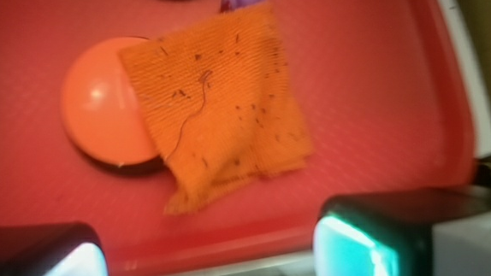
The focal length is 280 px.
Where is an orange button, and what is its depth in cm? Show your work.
Position in the image: (100, 110)
Endpoints: (101, 41), (111, 164)
Apparent size = sqrt((111 - 101)^2 + (164 - 41)^2) = 123 px
Real size ≈ 6.9 cm
Depth = focal length * real size / apparent size = 280 * 6.9 / 123 = 15.7 cm
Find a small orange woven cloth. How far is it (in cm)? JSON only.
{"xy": [219, 104], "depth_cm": 15.1}
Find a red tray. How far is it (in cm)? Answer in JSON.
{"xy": [23, 14], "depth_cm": 18.9}
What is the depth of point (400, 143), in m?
0.20
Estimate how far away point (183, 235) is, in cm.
18.0
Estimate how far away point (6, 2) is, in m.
0.19
